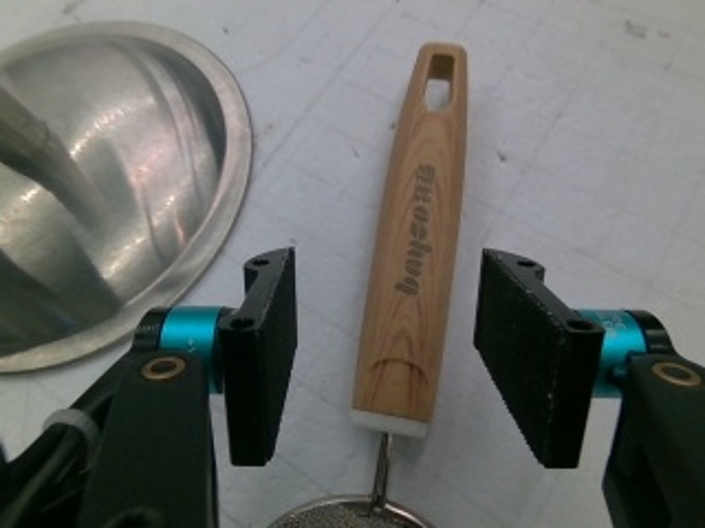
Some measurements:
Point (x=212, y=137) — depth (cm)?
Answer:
About 17.2 cm.
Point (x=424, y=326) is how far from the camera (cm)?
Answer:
Somewhere near 12.6 cm.
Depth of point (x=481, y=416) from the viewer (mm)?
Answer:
Maybe 133 mm.
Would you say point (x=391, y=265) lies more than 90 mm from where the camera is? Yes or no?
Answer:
yes
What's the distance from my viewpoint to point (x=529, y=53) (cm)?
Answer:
17.6 cm or so.
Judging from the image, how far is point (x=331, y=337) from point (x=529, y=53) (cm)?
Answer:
Somewhere around 12.7 cm.
